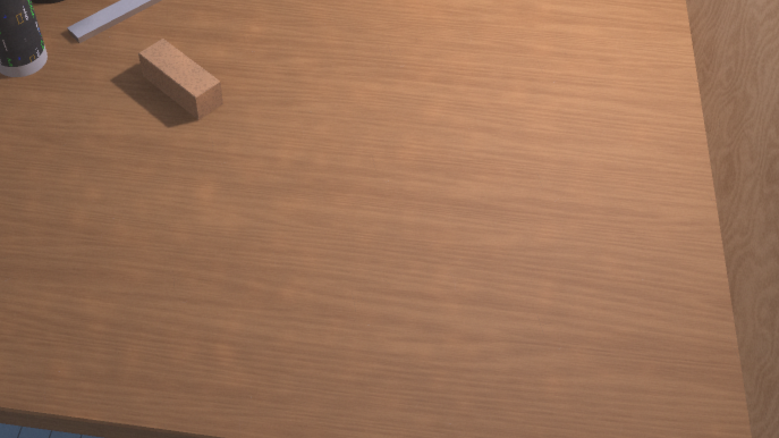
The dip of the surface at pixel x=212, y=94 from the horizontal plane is 89°.
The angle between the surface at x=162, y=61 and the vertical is 89°.
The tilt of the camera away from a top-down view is 37°.
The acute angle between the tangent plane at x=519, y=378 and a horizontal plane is 0°.
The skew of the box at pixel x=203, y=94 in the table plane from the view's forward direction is 52°.
